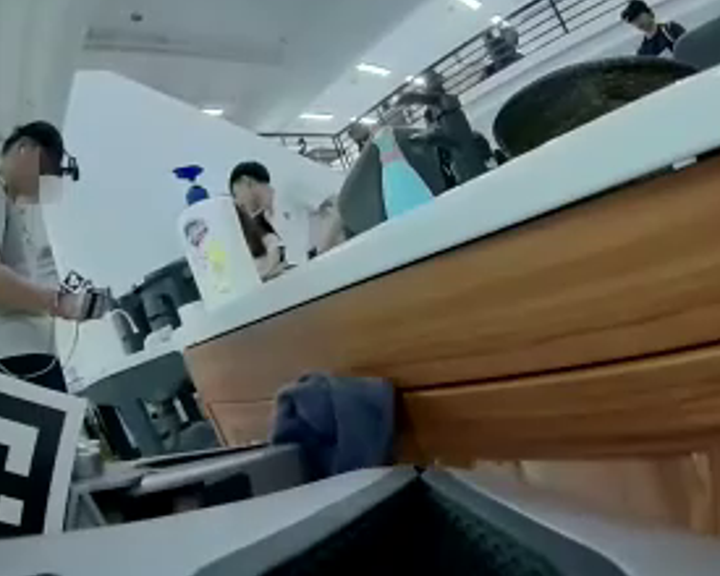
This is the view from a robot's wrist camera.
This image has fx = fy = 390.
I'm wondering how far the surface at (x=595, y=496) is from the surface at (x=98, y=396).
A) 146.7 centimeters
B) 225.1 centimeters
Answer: A)
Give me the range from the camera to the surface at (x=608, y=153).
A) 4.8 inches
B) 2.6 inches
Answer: A)
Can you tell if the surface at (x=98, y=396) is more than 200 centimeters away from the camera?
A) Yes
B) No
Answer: B)
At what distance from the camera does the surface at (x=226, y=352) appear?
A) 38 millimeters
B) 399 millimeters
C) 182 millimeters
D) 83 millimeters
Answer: B)
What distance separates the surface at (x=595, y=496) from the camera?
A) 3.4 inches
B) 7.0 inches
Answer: B)
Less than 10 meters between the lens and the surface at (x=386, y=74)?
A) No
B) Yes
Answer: B)
